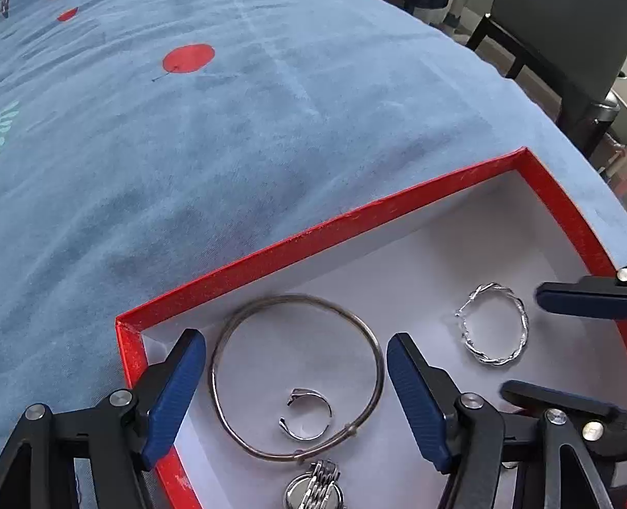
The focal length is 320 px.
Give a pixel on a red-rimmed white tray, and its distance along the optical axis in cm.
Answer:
[315,232], 10.6 cm

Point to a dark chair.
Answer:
(567, 6)

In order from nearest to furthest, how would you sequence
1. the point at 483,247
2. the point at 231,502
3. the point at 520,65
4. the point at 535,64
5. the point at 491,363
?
1. the point at 231,502
2. the point at 491,363
3. the point at 483,247
4. the point at 535,64
5. the point at 520,65

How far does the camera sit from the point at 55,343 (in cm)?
10.3

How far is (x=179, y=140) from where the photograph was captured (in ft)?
0.520

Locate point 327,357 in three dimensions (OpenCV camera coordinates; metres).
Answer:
(0.006, 0.040, 0.119)

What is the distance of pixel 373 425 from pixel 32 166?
0.818 ft

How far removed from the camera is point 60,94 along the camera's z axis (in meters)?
0.181

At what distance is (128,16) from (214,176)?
1.040 feet

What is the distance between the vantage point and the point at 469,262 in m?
0.141

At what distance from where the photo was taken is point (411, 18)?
307 mm

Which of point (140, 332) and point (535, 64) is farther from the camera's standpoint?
point (535, 64)

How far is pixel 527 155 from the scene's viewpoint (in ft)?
0.430

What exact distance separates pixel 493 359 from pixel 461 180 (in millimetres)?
82

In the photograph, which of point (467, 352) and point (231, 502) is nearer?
point (231, 502)

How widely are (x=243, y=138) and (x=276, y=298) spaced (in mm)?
90

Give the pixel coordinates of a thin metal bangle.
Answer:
(297, 376)

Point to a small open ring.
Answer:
(307, 415)

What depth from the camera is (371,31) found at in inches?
9.60

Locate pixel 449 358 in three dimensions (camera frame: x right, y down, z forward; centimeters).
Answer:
(5.9, 4.4, 12.2)

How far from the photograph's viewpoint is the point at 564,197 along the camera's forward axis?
0.391 ft
